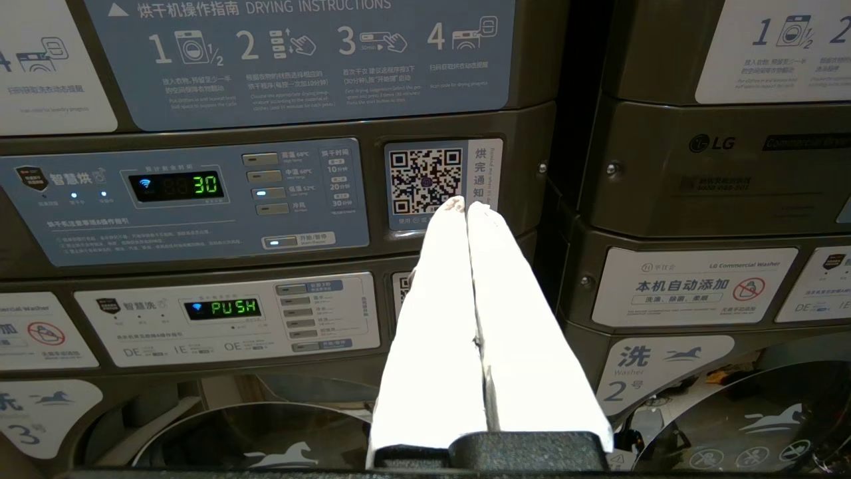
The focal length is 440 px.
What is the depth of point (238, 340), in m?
0.459
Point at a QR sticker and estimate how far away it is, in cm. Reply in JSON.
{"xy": [427, 177], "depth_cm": 38.1}
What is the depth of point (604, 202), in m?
0.430
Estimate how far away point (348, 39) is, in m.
0.309
